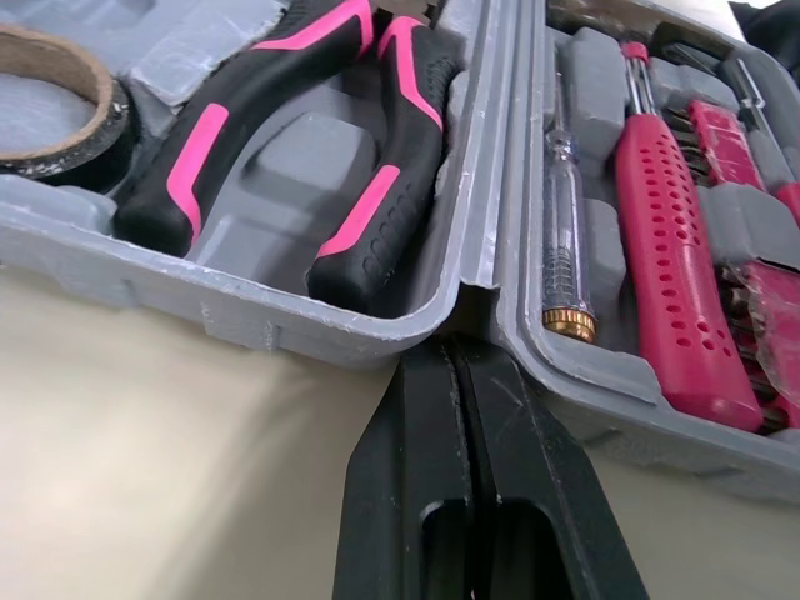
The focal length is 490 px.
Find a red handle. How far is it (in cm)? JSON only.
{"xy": [688, 344], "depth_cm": 9.7}
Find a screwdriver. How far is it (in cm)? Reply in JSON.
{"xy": [568, 315], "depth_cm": 9.5}
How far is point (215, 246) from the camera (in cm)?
9.5
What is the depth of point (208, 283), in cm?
7.3
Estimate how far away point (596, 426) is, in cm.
8.7
